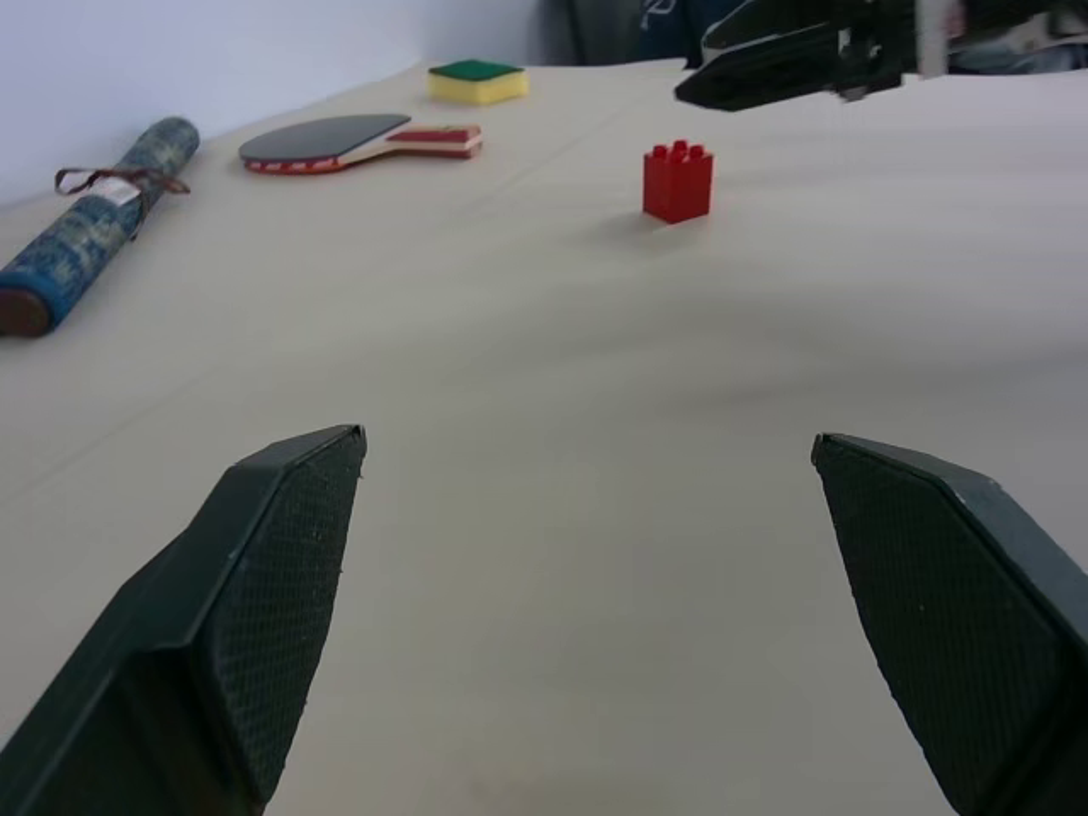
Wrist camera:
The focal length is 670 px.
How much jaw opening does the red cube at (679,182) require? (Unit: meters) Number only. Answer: 0.042
